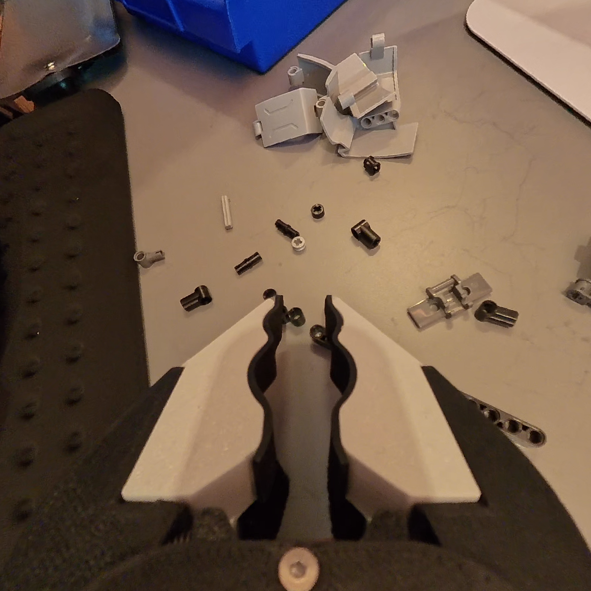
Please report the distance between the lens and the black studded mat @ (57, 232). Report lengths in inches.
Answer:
Approximately 8.4 inches.
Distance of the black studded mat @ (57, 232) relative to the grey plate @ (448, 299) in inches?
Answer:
Somewhere around 8.8 inches.
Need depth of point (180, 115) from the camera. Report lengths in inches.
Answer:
Around 10.8 inches.
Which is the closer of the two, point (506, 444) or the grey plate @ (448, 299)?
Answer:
It's point (506, 444).
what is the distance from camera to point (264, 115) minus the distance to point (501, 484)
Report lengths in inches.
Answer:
Point (264, 115) is farther by 6.7 inches.
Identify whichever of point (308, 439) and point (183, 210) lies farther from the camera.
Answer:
Point (183, 210) is further away.
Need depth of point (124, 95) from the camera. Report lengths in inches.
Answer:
Roughly 11.8 inches.
